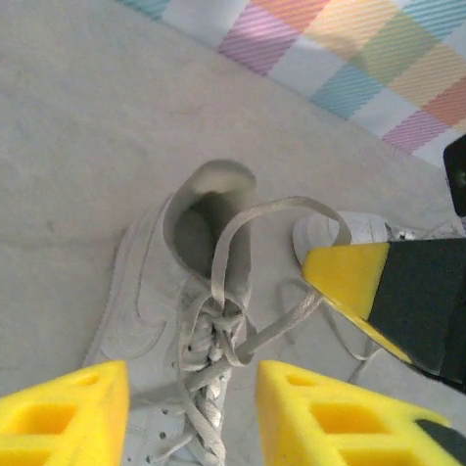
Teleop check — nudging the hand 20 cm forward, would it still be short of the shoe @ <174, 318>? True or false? False.
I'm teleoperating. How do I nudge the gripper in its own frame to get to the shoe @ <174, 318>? 1.0 cm left, 7.2 cm down, 11.6 cm forward.
